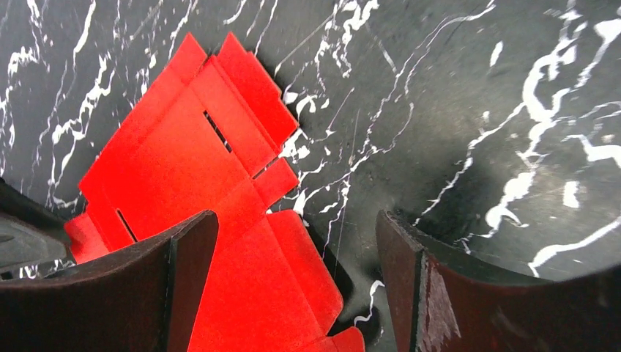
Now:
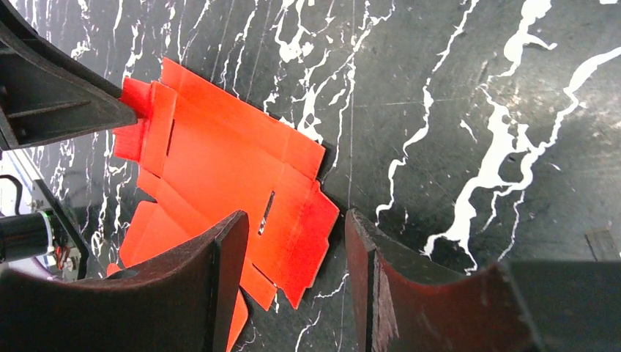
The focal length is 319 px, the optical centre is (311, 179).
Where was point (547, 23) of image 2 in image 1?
[523, 205]
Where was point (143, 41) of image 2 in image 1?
[113, 78]
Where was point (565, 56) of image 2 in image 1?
[533, 237]
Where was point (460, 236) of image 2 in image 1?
out of view
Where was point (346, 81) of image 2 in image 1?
[339, 196]
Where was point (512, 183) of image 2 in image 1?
hidden
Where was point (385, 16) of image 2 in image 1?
[385, 149]
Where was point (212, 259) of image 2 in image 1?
on the gripper
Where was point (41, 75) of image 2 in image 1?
out of view
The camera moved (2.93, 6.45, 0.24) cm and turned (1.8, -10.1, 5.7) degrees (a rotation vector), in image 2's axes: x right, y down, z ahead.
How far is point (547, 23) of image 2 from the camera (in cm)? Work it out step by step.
In image 1: (523, 205)
Lens distortion: small
With the camera's turn undone = (523, 205) rotated by (-1.8, 10.1, -5.7) degrees = (619, 192)
Disparity in y = 192 - 23 = 169 px
Pixels from centre = 192 - 179 = 13 px
Depth = (focal length × move down - pixels from centre × move ahead) / disparity = (319 × 6.45 - 13 × 0.24) / 169 = (2057.55 - 3.12) / 169 = 2054.43 / 169 = 12.2 cm
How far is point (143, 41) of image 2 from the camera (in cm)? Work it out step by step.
In image 1: (113, 78)
Lens distortion: small
With the camera's turn undone = (113, 78) rotated by (-1.8, 10.1, -5.7) degrees = (178, 113)
Disparity in y = 113 - 41 = 72 px
Pixels from centre = 113 - 179 = -66 px
Depth = (focal length × move down - pixels from centre × move ahead) / disparity = (319 × 6.45 - (-66) × 0.24) / 72 = (2057.55 - (-15.84)) / 72 = 2073.39 / 72 = 28.8 cm
